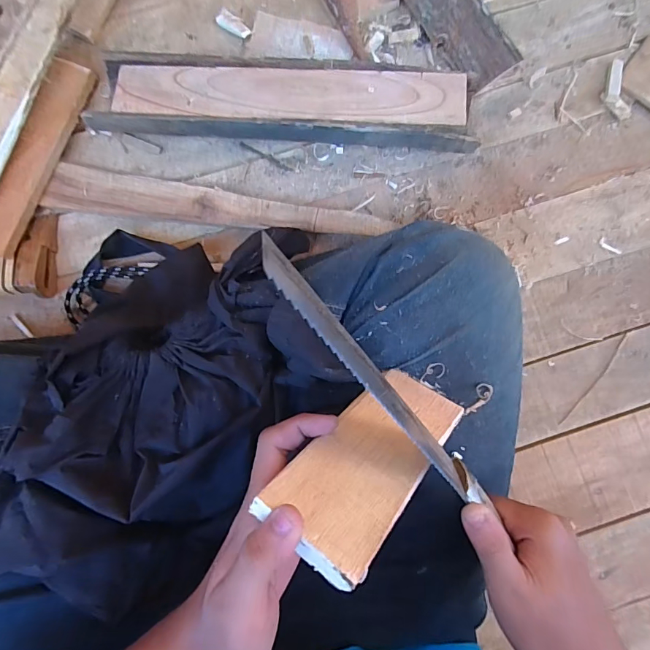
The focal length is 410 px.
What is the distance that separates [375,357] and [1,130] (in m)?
0.468

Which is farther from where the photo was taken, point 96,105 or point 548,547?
point 96,105

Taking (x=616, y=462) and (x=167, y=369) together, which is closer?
(x=167, y=369)

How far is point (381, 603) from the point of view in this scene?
0.294 metres

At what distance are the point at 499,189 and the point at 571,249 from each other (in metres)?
0.116

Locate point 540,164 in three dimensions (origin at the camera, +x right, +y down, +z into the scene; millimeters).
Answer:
(271, -202, 518)

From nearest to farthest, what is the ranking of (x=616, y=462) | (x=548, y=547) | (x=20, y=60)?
(x=548, y=547)
(x=20, y=60)
(x=616, y=462)

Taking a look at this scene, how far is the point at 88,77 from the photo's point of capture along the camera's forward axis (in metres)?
0.481

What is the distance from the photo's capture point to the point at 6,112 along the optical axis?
441mm

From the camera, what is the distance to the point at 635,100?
1.724ft

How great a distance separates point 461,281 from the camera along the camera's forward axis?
0.294 metres

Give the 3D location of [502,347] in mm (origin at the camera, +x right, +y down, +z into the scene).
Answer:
(131, 16, 304)

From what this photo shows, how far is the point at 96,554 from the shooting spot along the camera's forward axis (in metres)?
0.269

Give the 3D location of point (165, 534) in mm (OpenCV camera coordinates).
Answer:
(-115, 152, 297)

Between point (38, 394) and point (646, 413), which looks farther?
point (646, 413)

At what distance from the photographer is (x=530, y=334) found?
0.500 m

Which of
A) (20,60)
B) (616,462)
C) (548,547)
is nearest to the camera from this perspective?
(548,547)

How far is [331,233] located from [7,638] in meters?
0.438

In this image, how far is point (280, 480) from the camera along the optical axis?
21.0 centimetres

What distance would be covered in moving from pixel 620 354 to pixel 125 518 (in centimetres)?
54.5

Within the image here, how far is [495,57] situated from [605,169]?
196mm

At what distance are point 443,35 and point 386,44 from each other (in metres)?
0.070

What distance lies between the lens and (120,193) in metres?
0.482
